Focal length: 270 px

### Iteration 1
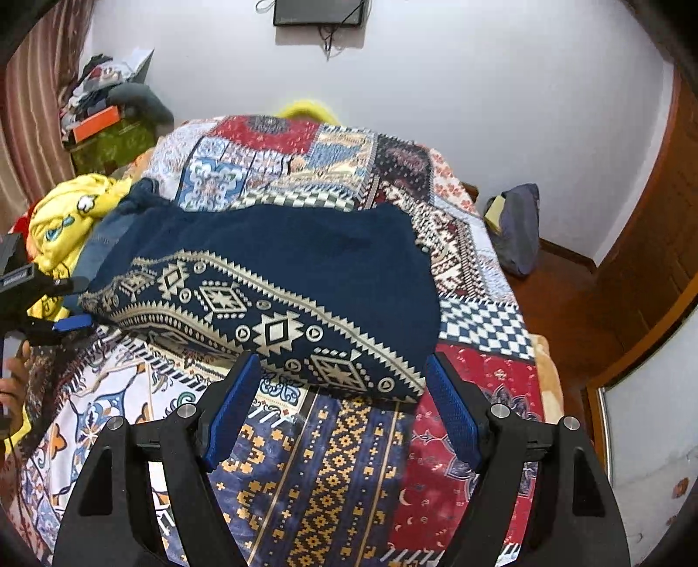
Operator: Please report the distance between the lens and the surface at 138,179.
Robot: Approximately 0.399m.

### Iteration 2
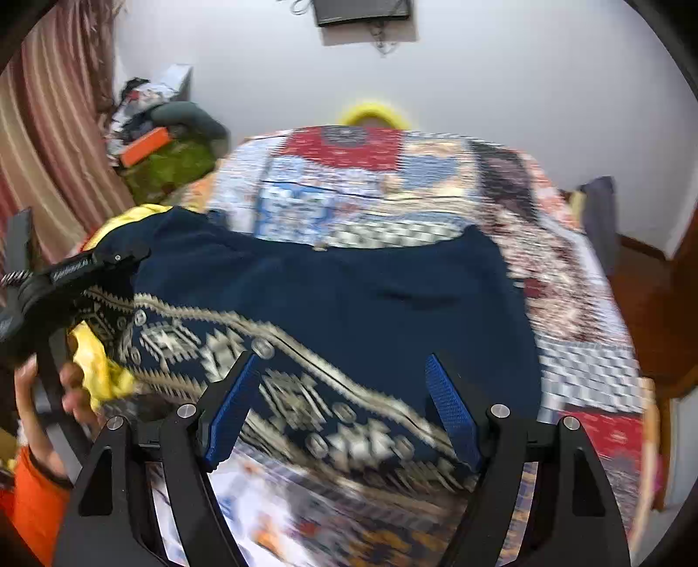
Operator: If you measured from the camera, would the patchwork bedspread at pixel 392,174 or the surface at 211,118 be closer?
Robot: The patchwork bedspread at pixel 392,174.
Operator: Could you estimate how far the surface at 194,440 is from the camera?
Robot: Approximately 0.061m.
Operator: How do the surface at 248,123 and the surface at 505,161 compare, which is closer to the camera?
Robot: The surface at 505,161.
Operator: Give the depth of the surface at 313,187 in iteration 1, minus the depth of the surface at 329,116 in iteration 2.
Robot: -0.697m.
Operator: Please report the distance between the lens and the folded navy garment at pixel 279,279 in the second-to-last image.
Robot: Approximately 0.215m.
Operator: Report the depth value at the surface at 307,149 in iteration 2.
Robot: Approximately 0.492m.
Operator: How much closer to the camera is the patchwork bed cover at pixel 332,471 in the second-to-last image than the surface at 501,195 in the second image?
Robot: 0.214m.
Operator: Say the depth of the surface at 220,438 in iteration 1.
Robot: Approximately 0.066m.
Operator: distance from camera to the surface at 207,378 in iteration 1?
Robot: Approximately 0.205m.
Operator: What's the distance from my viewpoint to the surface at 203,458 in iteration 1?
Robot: Approximately 0.056m.
